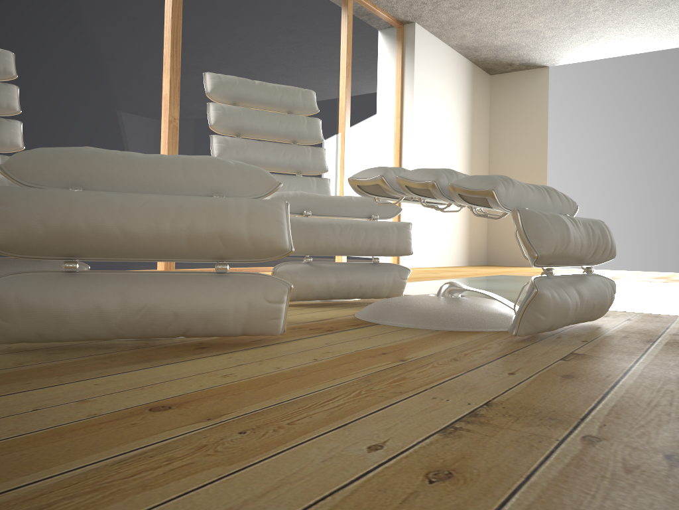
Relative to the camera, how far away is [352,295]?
208 centimetres

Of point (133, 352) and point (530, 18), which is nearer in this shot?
point (133, 352)

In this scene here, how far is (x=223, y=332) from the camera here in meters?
1.17

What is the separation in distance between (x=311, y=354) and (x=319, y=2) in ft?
14.0

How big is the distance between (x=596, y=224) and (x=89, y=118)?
8.60ft

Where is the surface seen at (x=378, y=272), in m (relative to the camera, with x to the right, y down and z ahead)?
(0.14, 0.13, 2.12)

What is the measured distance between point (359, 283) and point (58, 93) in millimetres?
1974

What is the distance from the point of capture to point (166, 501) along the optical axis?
47 cm

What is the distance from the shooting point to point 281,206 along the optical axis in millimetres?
1236

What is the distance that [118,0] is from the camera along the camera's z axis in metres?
3.27

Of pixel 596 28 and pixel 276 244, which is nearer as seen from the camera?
pixel 276 244

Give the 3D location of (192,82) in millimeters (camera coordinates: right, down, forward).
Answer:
(-928, -975, 3712)

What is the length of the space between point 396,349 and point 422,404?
0.41m

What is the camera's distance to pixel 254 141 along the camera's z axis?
8.47ft

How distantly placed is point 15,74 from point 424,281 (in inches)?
92.5

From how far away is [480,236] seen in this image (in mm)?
7377

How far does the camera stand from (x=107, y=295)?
3.56 ft

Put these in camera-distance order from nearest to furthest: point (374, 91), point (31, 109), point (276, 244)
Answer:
point (276, 244), point (31, 109), point (374, 91)

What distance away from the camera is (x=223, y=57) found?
3932mm

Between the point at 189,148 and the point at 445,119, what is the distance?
11.8ft

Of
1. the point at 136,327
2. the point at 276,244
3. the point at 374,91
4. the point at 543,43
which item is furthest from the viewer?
the point at 543,43

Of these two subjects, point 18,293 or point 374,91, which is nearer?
point 18,293

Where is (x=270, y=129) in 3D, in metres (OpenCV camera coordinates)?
(-0.31, -0.49, 2.67)
